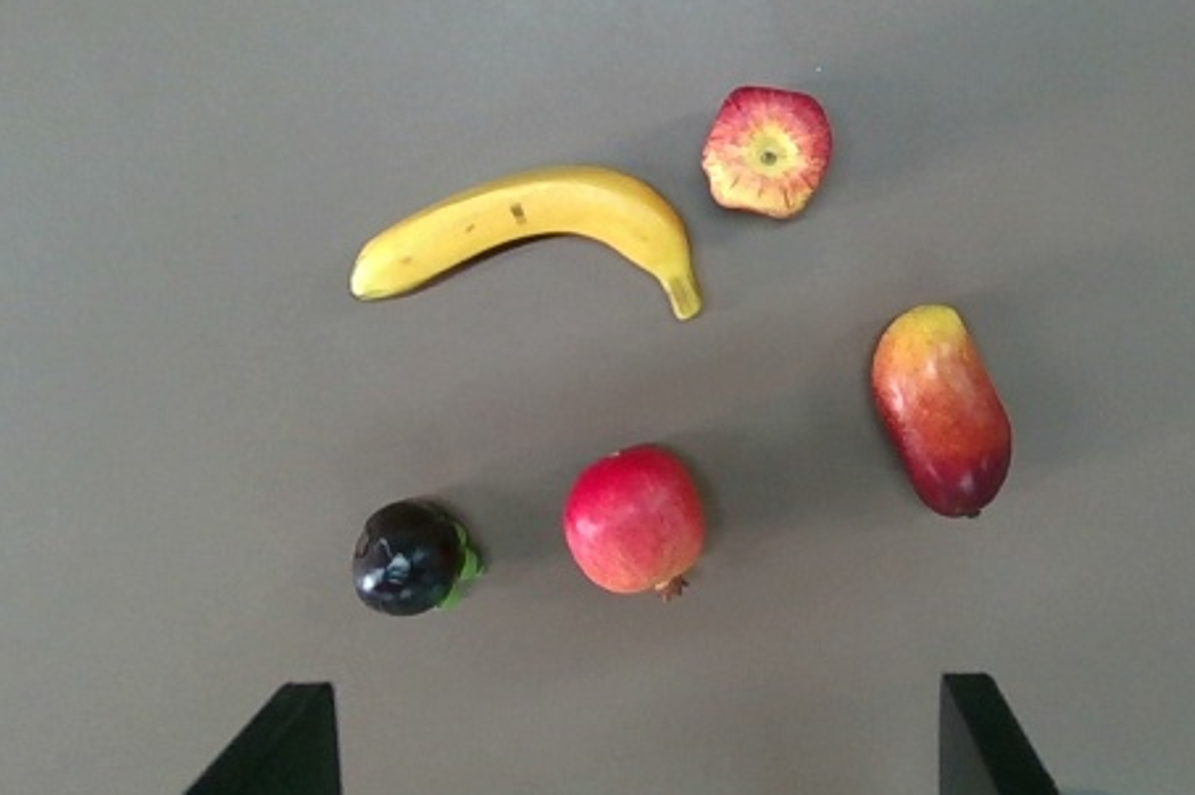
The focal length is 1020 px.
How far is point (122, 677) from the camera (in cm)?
61.5
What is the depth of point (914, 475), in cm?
56.4
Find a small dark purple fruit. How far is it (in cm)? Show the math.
Position in the image: (411, 554)
Edge pixels: (354, 558), (480, 558)
Span in the image = 480 − 354 = 126 px
Real span ≈ 7.0 cm
Depth = focal length × real span ÷ span in the image = 1020 × 7.0 ÷ 126 = 56.7 cm
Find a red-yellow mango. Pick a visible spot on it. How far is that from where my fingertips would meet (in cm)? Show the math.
Where the fingertips would meet: pixel (646, 699), depth ≈ 16.4 cm
Red-yellow mango: pixel (940, 411), depth ≈ 54.2 cm
Forward = object depth − fingertip depth = 54.2 − 16.4 = 37.8 cm
Right of the fingertips ≈ 13.2 cm
Down from the fingertips ≈ -1.0 cm
Straight-line distance = √(forward² + right² + down²) = √(37.8² + 13.2² + (-1.0)²) = 40.1 cm
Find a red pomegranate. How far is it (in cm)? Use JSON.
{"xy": [635, 519], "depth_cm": 53.7}
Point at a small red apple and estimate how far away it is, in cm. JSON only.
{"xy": [767, 151], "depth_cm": 50.6}
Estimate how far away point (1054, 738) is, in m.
0.642
